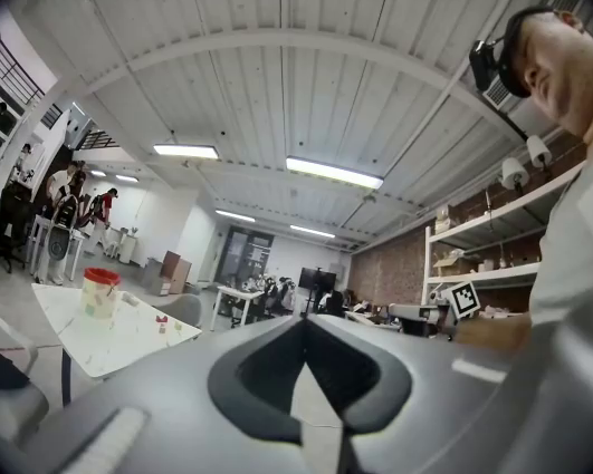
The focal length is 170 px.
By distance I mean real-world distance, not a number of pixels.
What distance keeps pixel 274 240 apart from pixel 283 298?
2.066m

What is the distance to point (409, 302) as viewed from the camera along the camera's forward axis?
2.386 metres

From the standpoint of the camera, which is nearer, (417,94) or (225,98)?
(417,94)

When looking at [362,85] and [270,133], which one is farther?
[270,133]

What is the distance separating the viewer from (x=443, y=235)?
1293 mm

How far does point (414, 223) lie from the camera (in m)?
2.592

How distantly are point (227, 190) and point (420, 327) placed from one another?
451.2cm

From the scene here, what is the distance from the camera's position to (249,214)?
16.015ft

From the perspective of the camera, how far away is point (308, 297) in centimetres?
549.0

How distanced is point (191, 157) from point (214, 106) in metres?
1.581

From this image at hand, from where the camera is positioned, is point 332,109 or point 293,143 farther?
point 293,143

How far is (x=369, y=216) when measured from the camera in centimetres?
366.1

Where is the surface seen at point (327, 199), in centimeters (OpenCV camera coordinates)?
(64.8, -78.9, 339.3)

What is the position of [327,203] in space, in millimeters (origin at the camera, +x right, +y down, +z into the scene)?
(678, -729, 3561)

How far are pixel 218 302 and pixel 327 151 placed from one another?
9.448ft

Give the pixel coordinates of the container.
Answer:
(101, 291)

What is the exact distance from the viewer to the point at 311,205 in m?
3.879

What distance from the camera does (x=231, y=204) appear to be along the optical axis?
4921mm
